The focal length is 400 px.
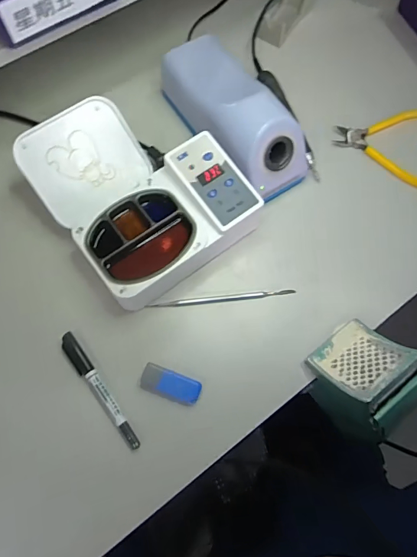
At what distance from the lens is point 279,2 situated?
602 mm

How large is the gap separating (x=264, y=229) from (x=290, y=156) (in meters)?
0.089

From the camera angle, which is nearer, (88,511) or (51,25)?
(51,25)

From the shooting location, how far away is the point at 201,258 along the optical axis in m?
0.468

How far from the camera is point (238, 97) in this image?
45.2 cm

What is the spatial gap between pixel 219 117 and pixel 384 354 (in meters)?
0.312

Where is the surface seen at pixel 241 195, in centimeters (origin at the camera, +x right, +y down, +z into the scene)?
(3.6, -9.0, 43.6)

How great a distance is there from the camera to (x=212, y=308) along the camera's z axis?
18.37 inches

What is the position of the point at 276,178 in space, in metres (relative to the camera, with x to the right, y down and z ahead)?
(0.079, -0.117, 0.467)

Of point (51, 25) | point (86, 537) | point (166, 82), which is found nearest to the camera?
point (51, 25)

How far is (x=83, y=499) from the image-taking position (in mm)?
460

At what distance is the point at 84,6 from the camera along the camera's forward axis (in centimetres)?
39.2

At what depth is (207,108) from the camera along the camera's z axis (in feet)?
1.529

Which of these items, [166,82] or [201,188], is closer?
[201,188]

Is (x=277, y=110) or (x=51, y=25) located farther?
(x=277, y=110)

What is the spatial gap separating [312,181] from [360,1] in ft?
1.088

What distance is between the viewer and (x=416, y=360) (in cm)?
36.9

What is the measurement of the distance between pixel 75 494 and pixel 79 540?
0.154 ft

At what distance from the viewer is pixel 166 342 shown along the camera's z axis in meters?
0.456

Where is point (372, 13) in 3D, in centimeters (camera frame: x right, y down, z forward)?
(25.1, -40.3, 61.0)

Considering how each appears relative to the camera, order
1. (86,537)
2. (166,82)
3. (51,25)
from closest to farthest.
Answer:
(51,25), (86,537), (166,82)

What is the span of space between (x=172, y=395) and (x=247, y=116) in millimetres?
313

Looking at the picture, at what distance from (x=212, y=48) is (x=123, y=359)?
376mm
